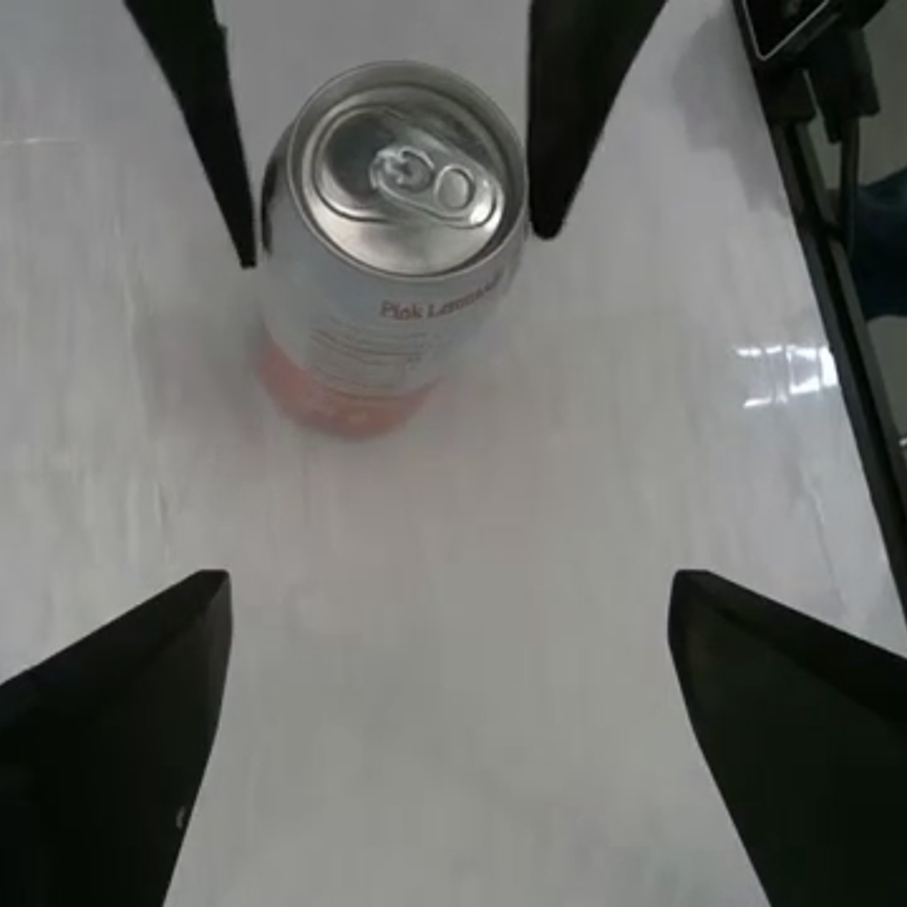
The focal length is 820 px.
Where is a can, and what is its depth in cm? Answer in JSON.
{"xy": [394, 180], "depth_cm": 18.0}
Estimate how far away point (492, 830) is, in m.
0.28
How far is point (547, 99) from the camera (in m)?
0.19
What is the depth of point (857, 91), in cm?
31.9
